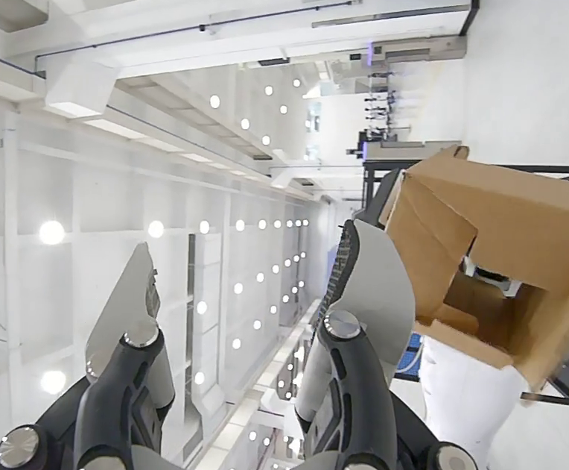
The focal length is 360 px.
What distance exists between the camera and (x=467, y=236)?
0.183 m

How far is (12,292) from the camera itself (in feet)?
9.377

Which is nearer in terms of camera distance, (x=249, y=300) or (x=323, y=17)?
(x=323, y=17)

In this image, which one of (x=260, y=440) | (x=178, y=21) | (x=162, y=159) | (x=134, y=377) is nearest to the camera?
(x=134, y=377)

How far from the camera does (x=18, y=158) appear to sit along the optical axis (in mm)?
2944

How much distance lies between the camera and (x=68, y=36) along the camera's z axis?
2.965m

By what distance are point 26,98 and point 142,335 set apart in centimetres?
372.3

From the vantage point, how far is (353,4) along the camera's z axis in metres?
3.318

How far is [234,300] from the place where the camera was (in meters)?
6.063

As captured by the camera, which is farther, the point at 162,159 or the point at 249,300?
the point at 249,300

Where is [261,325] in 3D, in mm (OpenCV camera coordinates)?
(-508, 1719, 6671)

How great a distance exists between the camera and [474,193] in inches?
7.13

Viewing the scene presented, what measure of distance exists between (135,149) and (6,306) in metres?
2.259

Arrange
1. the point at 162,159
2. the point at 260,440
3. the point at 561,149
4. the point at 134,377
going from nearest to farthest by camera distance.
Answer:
1. the point at 134,377
2. the point at 561,149
3. the point at 162,159
4. the point at 260,440

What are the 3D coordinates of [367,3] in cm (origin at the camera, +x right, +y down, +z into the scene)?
(74.3, -212.7, 333.0)

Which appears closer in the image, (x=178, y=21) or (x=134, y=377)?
(x=134, y=377)

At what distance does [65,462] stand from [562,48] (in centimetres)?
287.9

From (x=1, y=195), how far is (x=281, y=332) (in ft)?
16.890

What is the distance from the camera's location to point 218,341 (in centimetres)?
563.9

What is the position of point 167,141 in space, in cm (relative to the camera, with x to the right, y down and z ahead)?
(-143.8, -110.4, 416.5)

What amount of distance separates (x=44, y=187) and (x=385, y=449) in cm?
390.9

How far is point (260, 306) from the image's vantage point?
6645mm

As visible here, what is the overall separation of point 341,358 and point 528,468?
293.0 cm
